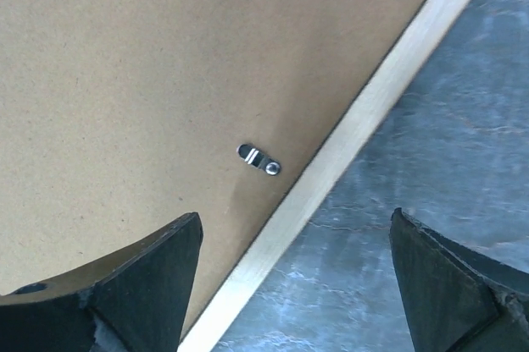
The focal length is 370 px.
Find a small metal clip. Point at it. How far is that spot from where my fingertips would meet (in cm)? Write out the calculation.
Where the fingertips would meet: pixel (294, 220), depth ≈ 15.0 cm
Small metal clip: pixel (251, 154), depth ≈ 17.6 cm
Ahead = object depth - fingertip depth = 17.6 - 15.0 = 2.6 cm
Right of the fingertips ≈ -2.1 cm
Down from the fingertips ≈ -2.9 cm
Total distance = √(ahead² + right² + down²) = √(2.6² + (-2.1)² + (-2.9)²) = 4.4 cm
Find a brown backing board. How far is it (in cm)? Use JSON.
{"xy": [119, 74], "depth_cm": 17.0}
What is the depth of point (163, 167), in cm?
18.0
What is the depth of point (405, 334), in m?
0.21
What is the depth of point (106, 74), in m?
0.17
